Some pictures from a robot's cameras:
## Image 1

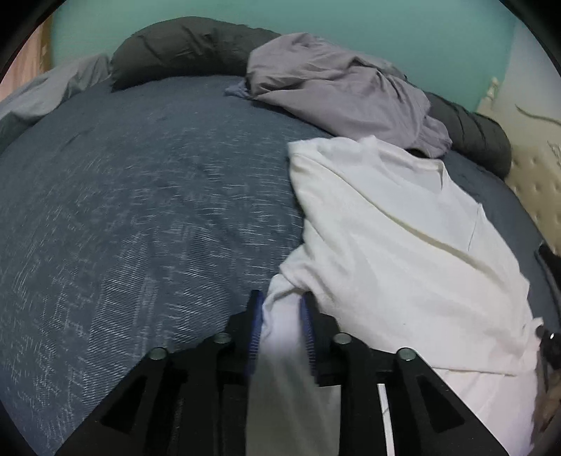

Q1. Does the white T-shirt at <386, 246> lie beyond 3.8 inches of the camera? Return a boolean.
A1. true

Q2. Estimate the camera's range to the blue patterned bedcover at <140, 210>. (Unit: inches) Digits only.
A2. 5.7

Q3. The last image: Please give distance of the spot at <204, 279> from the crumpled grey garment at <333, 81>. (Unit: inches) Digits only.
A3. 17.2

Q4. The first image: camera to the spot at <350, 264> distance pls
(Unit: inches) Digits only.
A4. 5.5

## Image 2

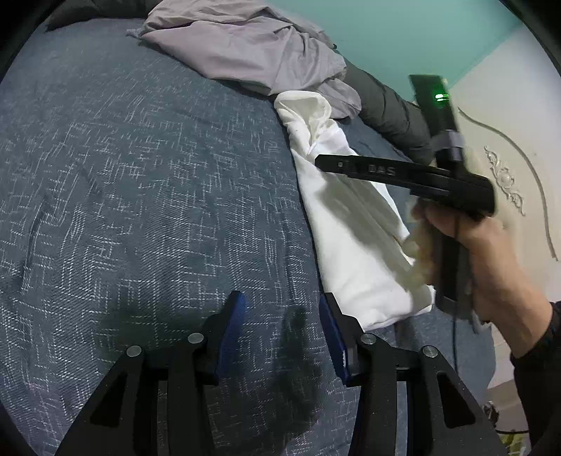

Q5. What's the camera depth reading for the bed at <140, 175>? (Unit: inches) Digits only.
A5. 4.8

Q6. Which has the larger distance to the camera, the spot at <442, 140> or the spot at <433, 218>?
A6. spot at <433, 218>

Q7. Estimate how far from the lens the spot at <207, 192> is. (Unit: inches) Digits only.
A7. 5.9

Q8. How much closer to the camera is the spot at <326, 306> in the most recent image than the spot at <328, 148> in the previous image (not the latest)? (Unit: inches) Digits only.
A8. 4.8

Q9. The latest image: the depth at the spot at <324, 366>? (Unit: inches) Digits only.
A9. 5.4

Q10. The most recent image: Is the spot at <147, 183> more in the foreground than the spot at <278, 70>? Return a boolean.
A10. true

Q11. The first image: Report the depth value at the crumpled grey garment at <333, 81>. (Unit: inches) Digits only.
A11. 13.5

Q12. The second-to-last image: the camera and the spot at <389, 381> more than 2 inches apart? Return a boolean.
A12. true

